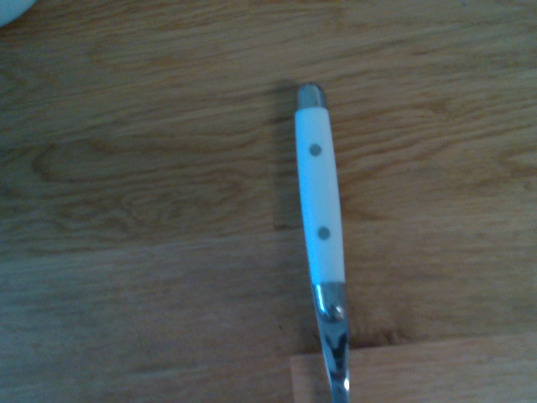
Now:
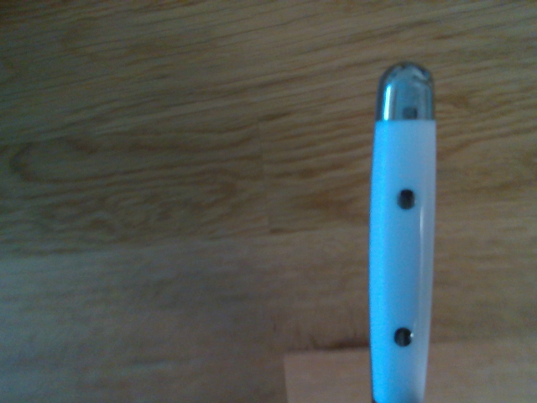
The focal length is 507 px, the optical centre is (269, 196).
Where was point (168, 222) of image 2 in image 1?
[179, 219]
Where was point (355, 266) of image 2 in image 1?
[353, 258]
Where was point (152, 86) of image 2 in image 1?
[165, 96]
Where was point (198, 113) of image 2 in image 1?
[208, 120]
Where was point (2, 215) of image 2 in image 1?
[20, 214]
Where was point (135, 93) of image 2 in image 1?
[150, 102]
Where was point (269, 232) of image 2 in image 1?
[274, 227]
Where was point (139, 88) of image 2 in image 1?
[154, 98]
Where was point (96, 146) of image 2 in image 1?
[113, 150]
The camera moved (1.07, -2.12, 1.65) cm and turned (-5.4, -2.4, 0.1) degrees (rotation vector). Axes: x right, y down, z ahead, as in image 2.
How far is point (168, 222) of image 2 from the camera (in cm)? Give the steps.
In image 1: (179, 219)
Lens distortion: small
Corrected for the turn = (179, 219) rotated by (5.4, 2.4, -0.1) degrees = (201, 171)
Shift in y = 171 − 222 = -51 px
Pixels from centre = 171 − 196 = -25 px
Depth = (focal length × move down − pixels from centre × move ahead) / shift = (507 × (-2.12) − (-25) × 1.65) / (-51) = (-1074.84 − (-41.25)) / (-51) = -1033.59 / (-51) = 20.3 cm
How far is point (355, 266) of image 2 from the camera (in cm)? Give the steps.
In image 1: (353, 258)
Lens distortion: small
Corrected for the turn = (353, 258) rotated by (5.4, 2.4, -0.1) degrees = (374, 210)
Shift in y = 210 − 266 = -56 px
Pixels from centre = 210 − 196 = 14 px
Depth = (focal length × move down − pixels from centre × move ahead) / shift = (507 × (-2.12) − 14 × 1.65) / (-56) = (-1074.84 − 23.1) / (-56) = -1097.94 / (-56) = 19.6 cm
